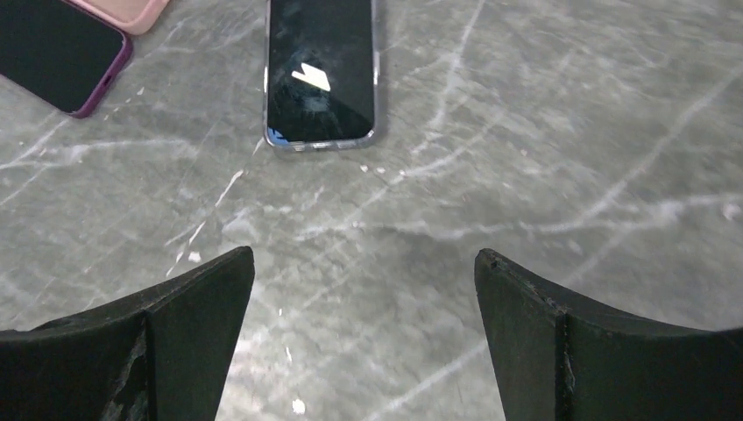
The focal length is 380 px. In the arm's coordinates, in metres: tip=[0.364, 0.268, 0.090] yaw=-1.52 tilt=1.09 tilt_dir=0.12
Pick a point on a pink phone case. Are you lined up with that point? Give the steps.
Pink phone case: pixel (140, 19)
Going straight down, the gripper lands at: (387, 268)
Offset right in the image ≈ -0.175 m
Offset up in the image ≈ 0.176 m
Image right, in the arm's axes = (cos(yaw), sin(yaw)) = (cos(-1.52), sin(-1.52)) = (0.051, -0.999)
Image up, in the arm's axes = (-sin(yaw), cos(yaw)) = (0.999, 0.051)
Move = offset right * image right + offset up * image up = -0.175 * (0.051, -0.999) + 0.176 * (0.999, 0.051) = (0.167, 0.184) m
Goal = tip + move = (0.364, 0.268) + (0.167, 0.184) = (0.531, 0.452) m
Length of the move = sqrt(0.167^2 + 0.184^2) = 0.248 m
Lined up (within 0.02 m)? 0.248 >= 0.02, so no
